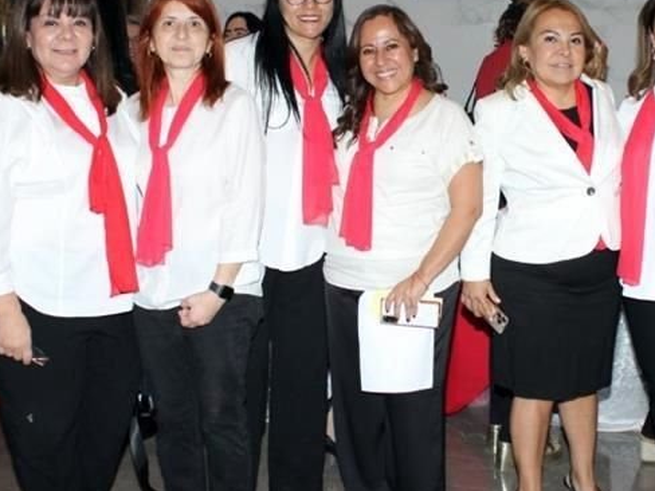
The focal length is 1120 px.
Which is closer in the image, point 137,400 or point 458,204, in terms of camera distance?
point 458,204

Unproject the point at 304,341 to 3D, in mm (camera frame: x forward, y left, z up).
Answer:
(3302, 66, -278)

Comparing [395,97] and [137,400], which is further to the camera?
[137,400]

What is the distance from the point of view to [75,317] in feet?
9.65

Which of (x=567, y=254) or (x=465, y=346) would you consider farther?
(x=465, y=346)

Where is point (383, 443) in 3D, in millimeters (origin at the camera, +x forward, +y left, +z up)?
(3337, -166, -582)

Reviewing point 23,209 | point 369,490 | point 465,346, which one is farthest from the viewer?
point 465,346

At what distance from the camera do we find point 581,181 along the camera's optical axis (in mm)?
3060

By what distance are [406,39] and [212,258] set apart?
79 centimetres

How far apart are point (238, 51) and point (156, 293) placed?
743 mm

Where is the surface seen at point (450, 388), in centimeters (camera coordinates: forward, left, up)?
(442, -48, -56)

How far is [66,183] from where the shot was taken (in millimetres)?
2866

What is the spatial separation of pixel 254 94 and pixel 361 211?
0.45 m

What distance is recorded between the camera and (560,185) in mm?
3068

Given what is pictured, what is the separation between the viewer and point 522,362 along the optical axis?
10.6 ft

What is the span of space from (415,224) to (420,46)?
1.64 ft

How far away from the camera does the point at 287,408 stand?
337 cm

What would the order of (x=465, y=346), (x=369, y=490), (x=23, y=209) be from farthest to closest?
(x=465, y=346) → (x=369, y=490) → (x=23, y=209)

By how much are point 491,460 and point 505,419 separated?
6.2 inches

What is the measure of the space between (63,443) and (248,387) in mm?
526

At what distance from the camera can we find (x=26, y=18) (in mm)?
2922

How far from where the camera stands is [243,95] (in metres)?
2.99

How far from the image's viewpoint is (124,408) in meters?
3.18
